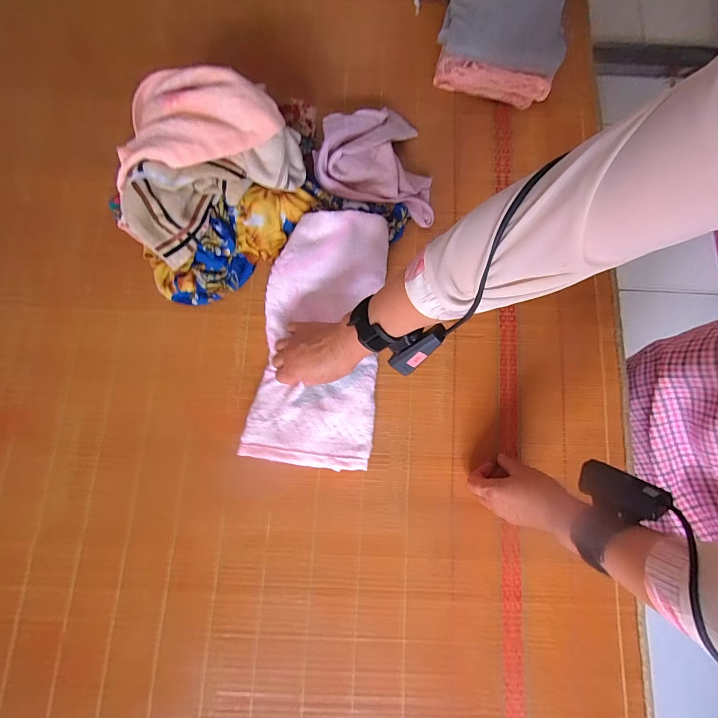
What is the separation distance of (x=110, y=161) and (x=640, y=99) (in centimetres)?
181.9

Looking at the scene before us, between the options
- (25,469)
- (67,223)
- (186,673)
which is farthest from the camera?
(67,223)

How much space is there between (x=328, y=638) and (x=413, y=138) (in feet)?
2.479

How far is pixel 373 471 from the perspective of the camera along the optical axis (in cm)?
52.2

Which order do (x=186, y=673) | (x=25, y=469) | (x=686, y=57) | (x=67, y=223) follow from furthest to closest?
(x=686, y=57), (x=67, y=223), (x=25, y=469), (x=186, y=673)

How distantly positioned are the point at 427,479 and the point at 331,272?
1.051 feet

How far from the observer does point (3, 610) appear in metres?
0.489

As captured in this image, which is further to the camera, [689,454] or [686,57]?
[686,57]

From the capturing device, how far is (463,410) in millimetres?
534

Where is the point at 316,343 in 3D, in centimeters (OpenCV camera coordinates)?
(-5.1, -1.9, 44.4)

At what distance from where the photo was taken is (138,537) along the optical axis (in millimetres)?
502

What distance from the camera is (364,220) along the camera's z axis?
51.7 cm

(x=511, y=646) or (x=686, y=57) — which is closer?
(x=511, y=646)

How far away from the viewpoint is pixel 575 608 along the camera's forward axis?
485 millimetres

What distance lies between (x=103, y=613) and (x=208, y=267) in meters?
0.492

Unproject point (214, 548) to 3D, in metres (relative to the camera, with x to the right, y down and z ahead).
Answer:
(-0.195, 0.255, 0.499)

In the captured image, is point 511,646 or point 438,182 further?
point 438,182

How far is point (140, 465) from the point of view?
521 millimetres

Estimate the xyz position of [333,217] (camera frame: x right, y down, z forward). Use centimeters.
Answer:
(-3.4, -19.1, 50.1)

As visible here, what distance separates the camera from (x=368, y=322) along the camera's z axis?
386 millimetres

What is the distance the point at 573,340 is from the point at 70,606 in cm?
79.0

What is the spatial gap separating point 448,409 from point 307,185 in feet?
1.268

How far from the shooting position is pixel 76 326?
1.818 ft
